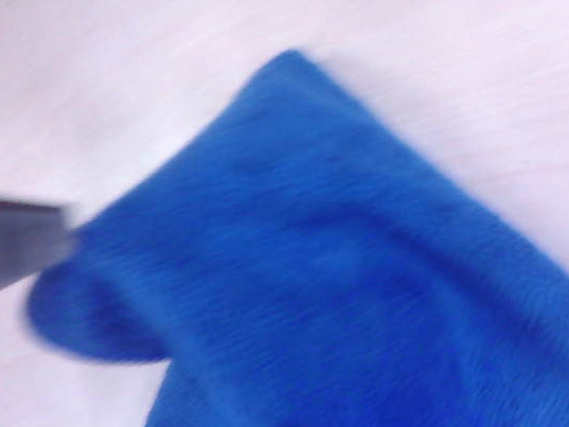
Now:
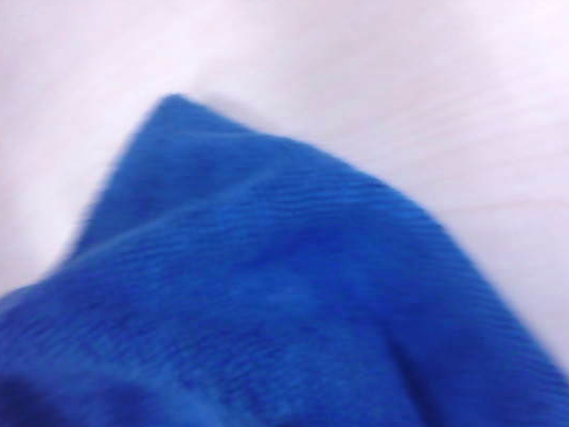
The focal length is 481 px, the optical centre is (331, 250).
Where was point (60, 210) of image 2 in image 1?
[147, 152]
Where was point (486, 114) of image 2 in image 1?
out of view
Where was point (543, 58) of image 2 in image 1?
out of view
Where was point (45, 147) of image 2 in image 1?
[136, 91]
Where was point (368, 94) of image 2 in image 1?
[483, 55]
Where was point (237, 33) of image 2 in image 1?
out of view
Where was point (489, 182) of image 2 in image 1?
out of view
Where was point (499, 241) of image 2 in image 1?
out of view
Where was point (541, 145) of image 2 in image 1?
out of view
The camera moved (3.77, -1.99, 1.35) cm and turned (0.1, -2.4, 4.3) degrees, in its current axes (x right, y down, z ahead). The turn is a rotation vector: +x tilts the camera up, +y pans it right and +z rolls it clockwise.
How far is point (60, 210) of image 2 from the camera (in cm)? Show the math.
In image 1: (147, 152)
Lens distortion: small
Corrected for the turn = (147, 152) rotated by (-0.1, 2.4, -4.3) degrees = (163, 167)
Shift in x = 163 − 60 = 103 px
Pixels from centre = 163 − 331 = -168 px
Depth = (focal length × move right − pixels from centre × move ahead) ÷ shift = (481 × 3.77 − (-168) × 1.35) ÷ 103 = (1813.37 − (-226.8)) ÷ 103 = 2040.17 ÷ 103 = 19.8 cm
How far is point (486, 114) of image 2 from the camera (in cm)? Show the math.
In image 1: out of view, so can't triangulate
Depth ≈ 11.8 cm
